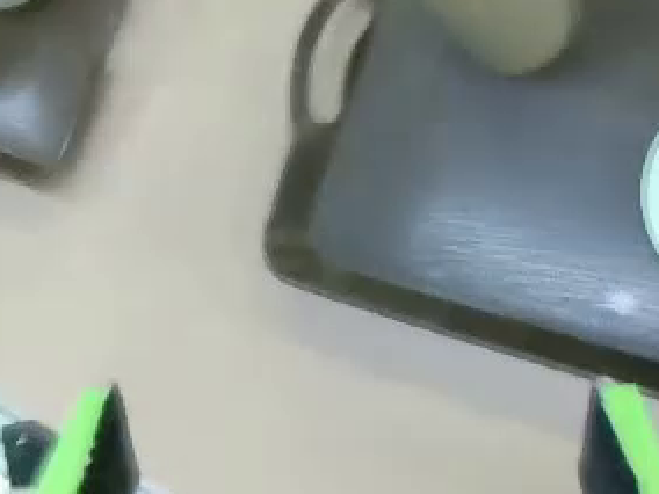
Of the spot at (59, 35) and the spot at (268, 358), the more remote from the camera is the spot at (59, 35).
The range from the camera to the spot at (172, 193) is 56.5 centimeters.
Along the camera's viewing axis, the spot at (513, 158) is 48.1 centimeters out.
